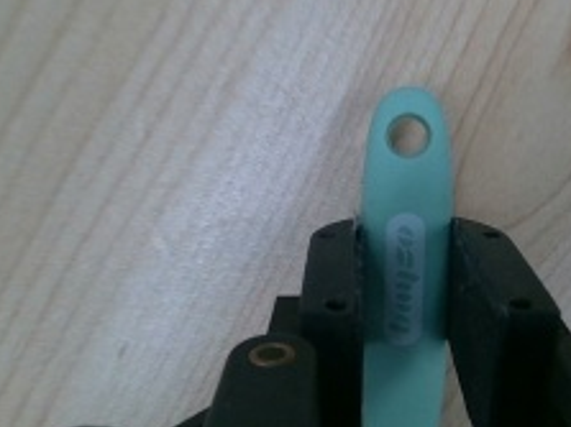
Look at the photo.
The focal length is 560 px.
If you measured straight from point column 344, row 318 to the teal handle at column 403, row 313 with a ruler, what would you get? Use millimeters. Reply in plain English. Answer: Estimated: 23 mm.
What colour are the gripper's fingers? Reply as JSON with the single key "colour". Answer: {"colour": "black"}
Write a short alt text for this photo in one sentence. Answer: A black gripper holds a teal handle with a round hole at its end above a pale wooden surface.
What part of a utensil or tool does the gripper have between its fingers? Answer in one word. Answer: Handle
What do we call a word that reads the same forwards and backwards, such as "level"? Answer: A palindrome
